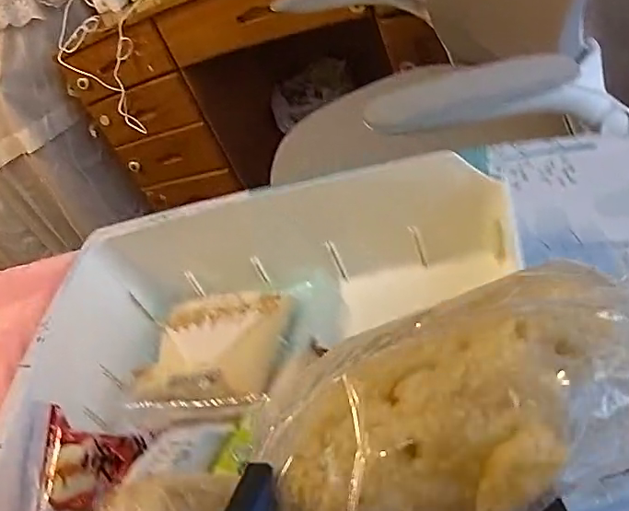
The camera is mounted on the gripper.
Query: At what distance from the camera does the spot at 322,91 appear? No need to be exact.
Result: ~162 centimeters
Query: Depth order question: does the spot at 343,90 come after the spot at 222,376 going away from the camera?
Result: yep
Query: I want to know how far the spot at 251,278 is from the camera. No need to be exact.
Result: ~43 centimeters
Query: Work out how far the spot at 212,91 is from the camera's viewpoint. No need to be exact.
Result: ~139 centimeters
Query: Please tell me whether the spot at 20,171 or the spot at 51,267 is farther from the camera.
Result: the spot at 20,171
Query: Give an estimate of the distance between the spot at 51,267 and the spot at 222,376. No need to be exact.
Result: ~66 centimeters
Query: What's the distance between the spot at 343,90 and the spot at 322,91? No need to be exact.
Result: ~6 centimeters
